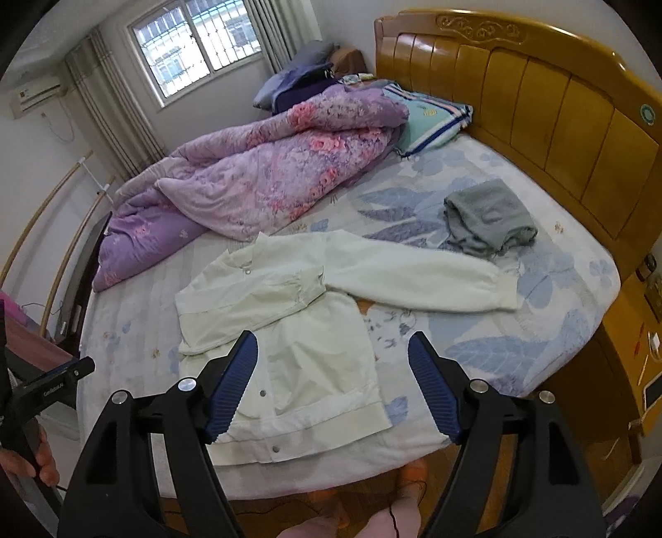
the jacket at pixel column 281, row 315 to the bed at pixel column 517, row 344 straight line (metres): 0.562
the grey garment at pixel column 488, row 215 z distance from camera (metres): 0.587
the bed at pixel column 517, row 344 depth (from camera) (metres): 0.435
